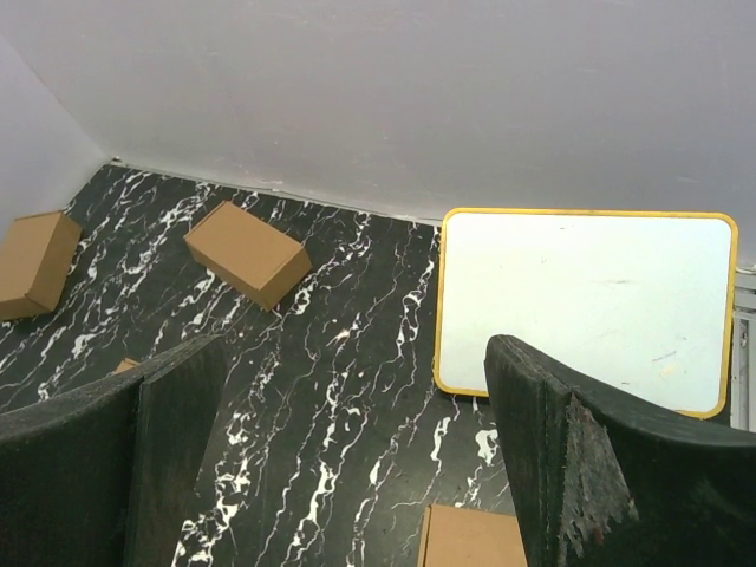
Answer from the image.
Guess how far the box at (251, 254) is from the lens. 67.1 centimetres
Let's figure out how wide the box at (251, 254) is. 10.3 centimetres
Measure the straight-line distance from the cardboard at (457, 536) to the box at (251, 254). 44.9 centimetres
